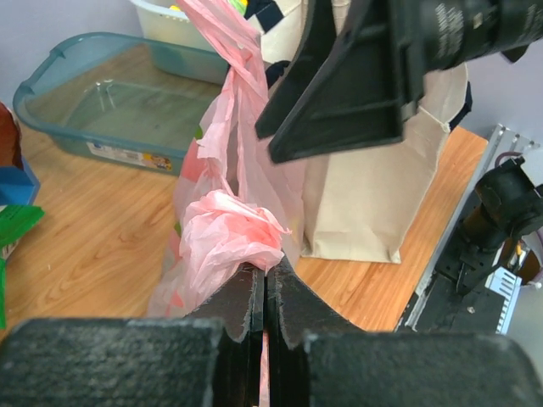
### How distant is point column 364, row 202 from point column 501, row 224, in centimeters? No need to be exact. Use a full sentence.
The direct distance between point column 501, row 224 and point column 364, row 202 works out to 20cm.

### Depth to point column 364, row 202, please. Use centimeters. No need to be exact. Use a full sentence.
Measured from the camera, point column 364, row 202 is 46cm away.

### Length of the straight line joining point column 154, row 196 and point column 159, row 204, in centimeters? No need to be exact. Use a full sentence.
The distance of point column 154, row 196 from point column 159, row 204 is about 2cm.

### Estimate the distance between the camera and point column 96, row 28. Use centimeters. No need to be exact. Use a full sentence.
The camera depth at point column 96, row 28 is 72cm.

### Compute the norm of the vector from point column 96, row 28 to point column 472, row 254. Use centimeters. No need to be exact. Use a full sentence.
Point column 96, row 28 and point column 472, row 254 are 79cm apart.

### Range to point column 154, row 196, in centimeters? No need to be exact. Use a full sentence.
The photo places point column 154, row 196 at a depth of 56cm.

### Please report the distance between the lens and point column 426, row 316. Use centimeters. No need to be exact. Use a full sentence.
Along the camera's viewing axis, point column 426, row 316 is 50cm out.

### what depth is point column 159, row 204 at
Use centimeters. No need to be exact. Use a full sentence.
The photo places point column 159, row 204 at a depth of 55cm.

